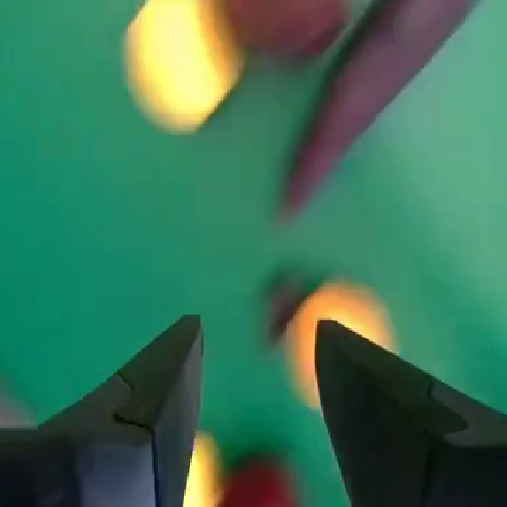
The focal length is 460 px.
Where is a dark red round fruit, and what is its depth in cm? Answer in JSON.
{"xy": [289, 28], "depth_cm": 22.0}
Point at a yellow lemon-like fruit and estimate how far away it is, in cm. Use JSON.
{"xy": [185, 55], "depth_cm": 23.8}
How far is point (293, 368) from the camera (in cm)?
34.4
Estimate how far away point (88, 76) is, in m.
0.288
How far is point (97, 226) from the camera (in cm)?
32.7
